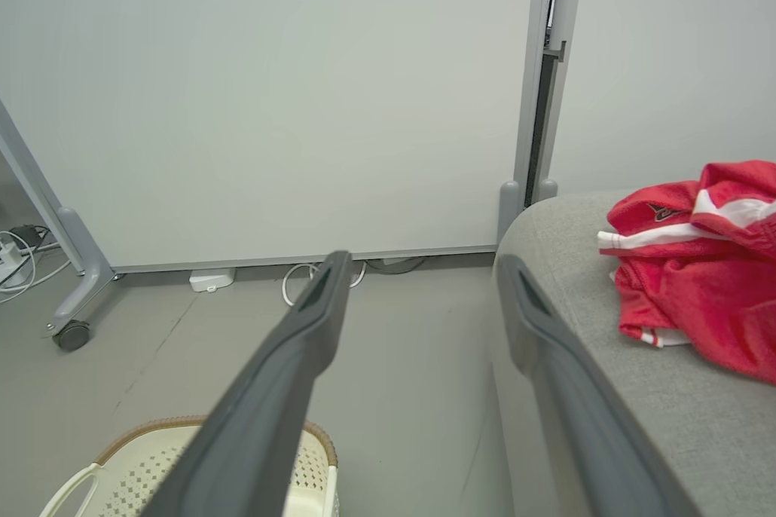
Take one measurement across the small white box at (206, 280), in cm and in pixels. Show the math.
Actual span ≈ 10.2 cm
Edges: (189, 281), (233, 279)
Apparent span = √((233 − 189)² + (281 − 279)²) = 44 px
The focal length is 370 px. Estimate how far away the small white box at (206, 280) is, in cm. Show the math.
Distance = focal length × actual span / apparent span = 370 × 10.2 / 44 = 85.8 cm
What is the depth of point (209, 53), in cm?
60.8
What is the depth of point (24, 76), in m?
0.611
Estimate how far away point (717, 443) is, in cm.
21.0
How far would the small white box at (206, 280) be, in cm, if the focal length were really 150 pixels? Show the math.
Distance = focal length × actual span / apparent span = 150 × 10.2 / 44 = 34.8 cm
